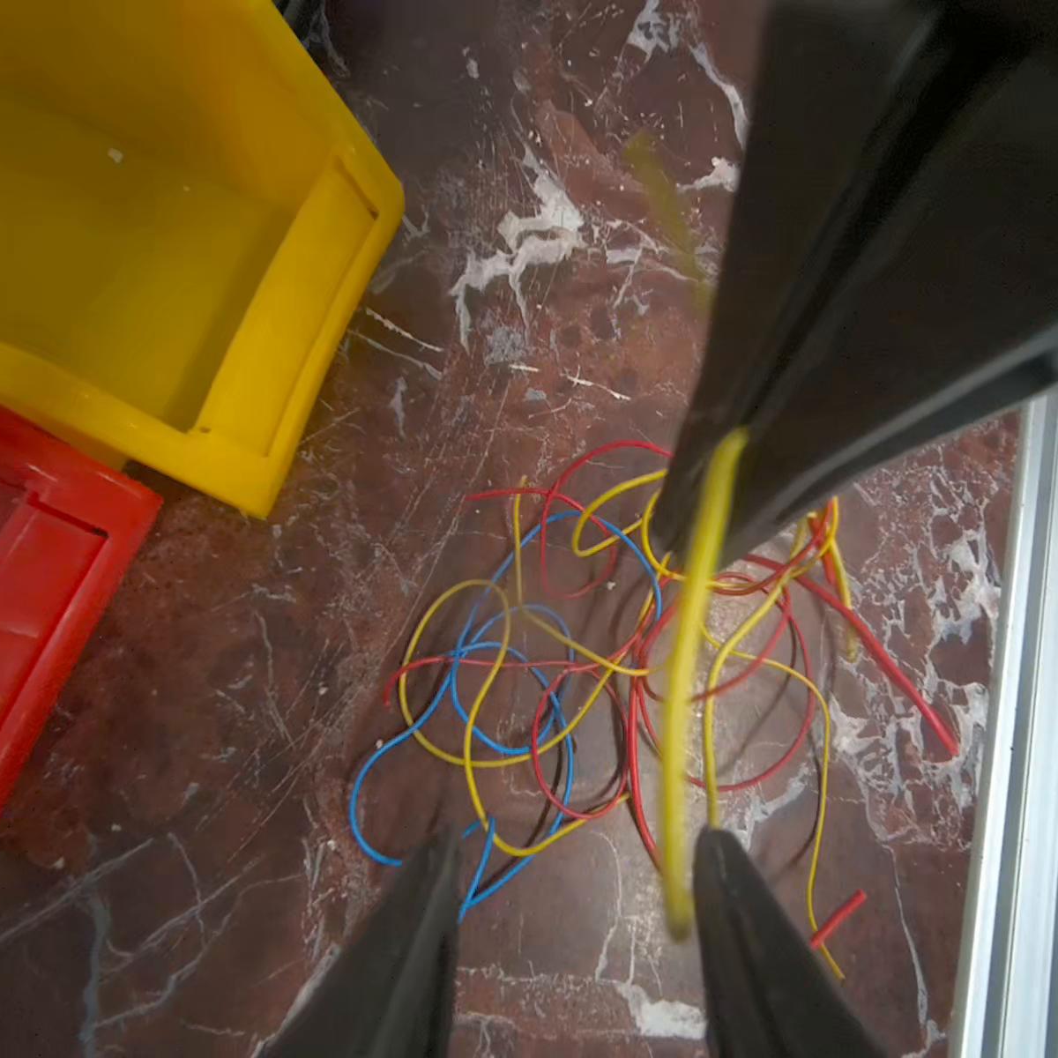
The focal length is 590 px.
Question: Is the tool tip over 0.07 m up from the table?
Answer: Yep.

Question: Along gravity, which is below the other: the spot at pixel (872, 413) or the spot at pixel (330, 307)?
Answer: The spot at pixel (330, 307).

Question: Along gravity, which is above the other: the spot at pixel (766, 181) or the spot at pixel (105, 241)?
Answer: The spot at pixel (766, 181).

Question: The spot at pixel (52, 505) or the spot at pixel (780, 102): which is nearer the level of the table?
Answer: The spot at pixel (52, 505).

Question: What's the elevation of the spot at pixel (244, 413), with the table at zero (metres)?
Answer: 0.041 m.

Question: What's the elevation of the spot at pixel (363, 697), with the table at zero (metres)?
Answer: 0.000 m.

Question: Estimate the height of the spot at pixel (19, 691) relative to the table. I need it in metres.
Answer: 0.034 m.

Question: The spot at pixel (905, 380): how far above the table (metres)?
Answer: 0.171 m.

